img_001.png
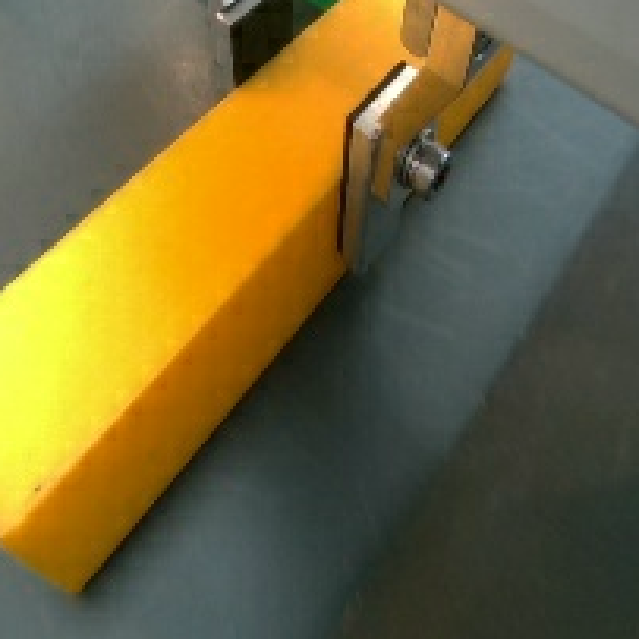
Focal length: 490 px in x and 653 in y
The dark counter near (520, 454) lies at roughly 11 cm from the camera.
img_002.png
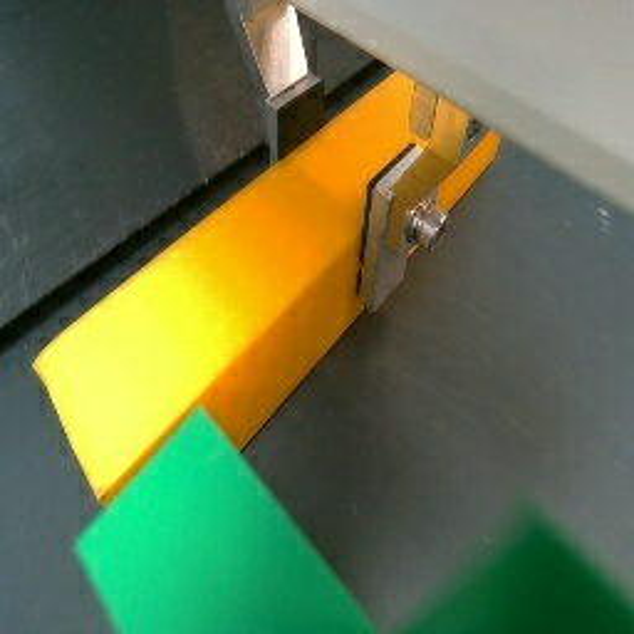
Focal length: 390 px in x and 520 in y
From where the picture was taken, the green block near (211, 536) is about 7 cm away.
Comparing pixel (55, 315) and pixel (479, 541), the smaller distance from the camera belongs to pixel (479, 541).
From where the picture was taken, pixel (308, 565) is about 7 cm away.
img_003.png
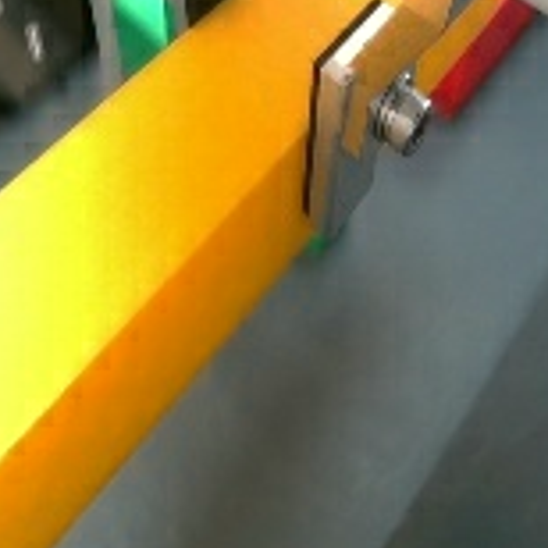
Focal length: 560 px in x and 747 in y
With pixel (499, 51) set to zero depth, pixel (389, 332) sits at -7 cm.
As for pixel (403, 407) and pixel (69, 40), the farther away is pixel (69, 40).
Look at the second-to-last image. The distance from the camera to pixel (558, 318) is 15 cm.
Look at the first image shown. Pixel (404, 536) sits 12 cm from the camera.
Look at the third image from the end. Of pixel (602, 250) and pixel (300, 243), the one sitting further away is pixel (602, 250).
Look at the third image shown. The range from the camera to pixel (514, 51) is 37 cm.
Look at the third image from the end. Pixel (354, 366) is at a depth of 14 cm.
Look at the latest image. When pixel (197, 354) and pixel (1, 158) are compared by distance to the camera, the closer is pixel (197, 354).
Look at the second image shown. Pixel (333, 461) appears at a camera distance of 13 cm.
